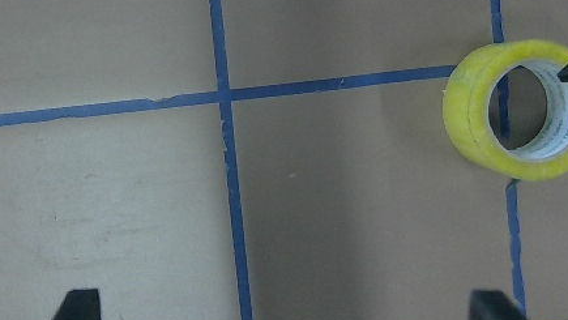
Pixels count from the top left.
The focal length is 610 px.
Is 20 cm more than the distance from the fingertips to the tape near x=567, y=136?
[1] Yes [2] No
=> 2
